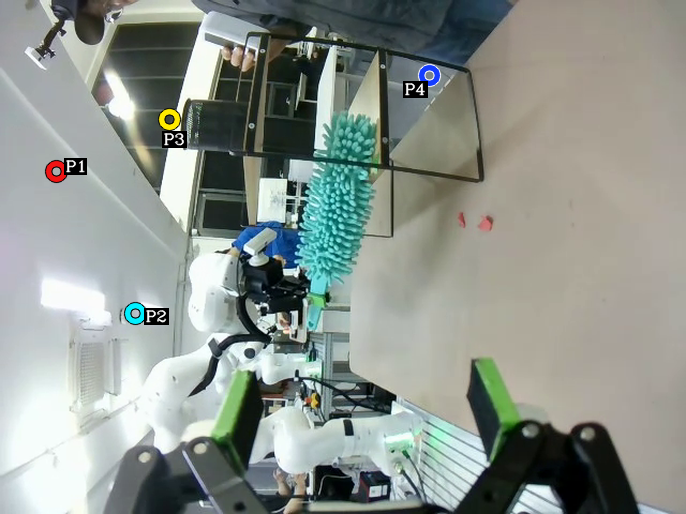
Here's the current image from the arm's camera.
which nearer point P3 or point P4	point P4
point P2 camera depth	11.5 feet
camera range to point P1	6.4 feet
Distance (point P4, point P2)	11.2 feet
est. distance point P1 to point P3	10.9 feet
